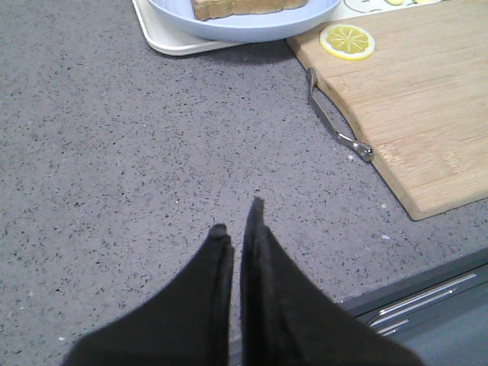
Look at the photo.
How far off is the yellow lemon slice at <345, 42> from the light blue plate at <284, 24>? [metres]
0.074 m

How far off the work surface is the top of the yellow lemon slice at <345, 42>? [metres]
0.020 m

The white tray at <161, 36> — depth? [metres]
0.408 m

